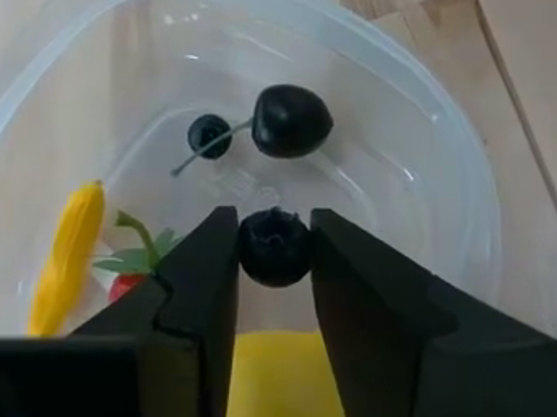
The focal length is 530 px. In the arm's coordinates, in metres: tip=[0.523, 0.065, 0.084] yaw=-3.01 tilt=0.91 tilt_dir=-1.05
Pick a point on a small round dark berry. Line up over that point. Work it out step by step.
Small round dark berry: pixel (275, 239)
Spot straight below the gripper: (275, 230)
Offset right in the image ≈ 0.003 m
Offset up in the image ≈ -0.005 m
Image right, in the arm's axes = (cos(yaw), sin(yaw)) = (cos(-3.01), sin(-3.01)) = (-0.991, -0.131)
Image up, in the arm's axes = (-sin(yaw), cos(yaw)) = (0.131, -0.991)
Move = offset right × image right + offset up × image up = 0.003 × (-0.991, -0.131) + (-0.005) × (0.131, -0.991) = (-0.004, 0.005) m
Goal = tip + move = (0.523, 0.065) + (-0.004, 0.005) = (0.519, 0.070) m
Distance to move = √((-0.004)² + 0.005²) = 0.006 m
Lined up to begin with (within 0.02 m)? 0.006 < 0.02, so yes
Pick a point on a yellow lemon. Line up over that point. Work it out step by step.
Yellow lemon: pixel (270, 377)
Spot straight below the gripper: (275, 230)
Offset right in the image ≈ -0.014 m
Offset up in the image ≈ -0.027 m
Image right, in the arm's axes = (cos(yaw), sin(yaw)) = (cos(-3.01), sin(-3.01)) = (-0.991, -0.131)
Image up, in the arm's axes = (-sin(yaw), cos(yaw)) = (0.131, -0.991)
Move = offset right × image right + offset up × image up = -0.014 × (-0.991, -0.131) + (-0.027) × (0.131, -0.991) = (0.010, 0.029) m
Goal = tip + move = (0.523, 0.065) + (0.010, 0.029) = (0.533, 0.094) m
Distance to move = √(0.010² + 0.029²) = 0.031 m
Lined up to begin with (within 0.02 m)? 0.031 ≥ 0.02, so no
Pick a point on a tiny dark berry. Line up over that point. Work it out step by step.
Tiny dark berry: pixel (210, 137)
Spot straight below the gripper: (275, 230)
Offset right in the image ≈ -0.041 m
Offset up in the image ≈ 0.051 m
Image right, in the arm's axes = (cos(yaw), sin(yaw)) = (cos(-3.01), sin(-3.01)) = (-0.991, -0.131)
Image up, in the arm's axes = (-sin(yaw), cos(yaw)) = (0.131, -0.991)
Move = offset right × image right + offset up × image up = -0.041 × (-0.991, -0.131) + 0.051 × (0.131, -0.991) = (0.047, -0.045) m
Goal = tip + move = (0.523, 0.065) + (0.047, -0.045) = (0.570, 0.020) m
Distance to move = √(0.047² + (-0.045)²) = 0.065 m
Lined up to begin with (within 0.02 m)? 0.065 ≥ 0.02, so no
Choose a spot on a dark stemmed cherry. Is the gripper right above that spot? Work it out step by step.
Dark stemmed cherry: pixel (291, 120)
Spot straight below the gripper: (275, 230)
Offset right in the image ≈ -0.008 m, ignoring height (the point only appears right of the landing spot because of the viewpoint)
Offset up in the image ≈ 0.045 m
Image right, in the arm's axes = (cos(yaw), sin(yaw)) = (cos(-3.01), sin(-3.01)) = (-0.991, -0.131)
Image up, in the arm's axes = (-sin(yaw), cos(yaw)) = (0.131, -0.991)
Move = offset right × image right + offset up × image up = -0.008 × (-0.991, -0.131) + 0.045 × (0.131, -0.991) = (0.014, -0.044) m
Goal = tip + move = (0.523, 0.065) + (0.014, -0.044) = (0.537, 0.021) m
Distance to move = √(0.014² + (-0.044)²) = 0.046 m
Lined up (within 0.02 m)? 0.046 ≥ 0.02, so no
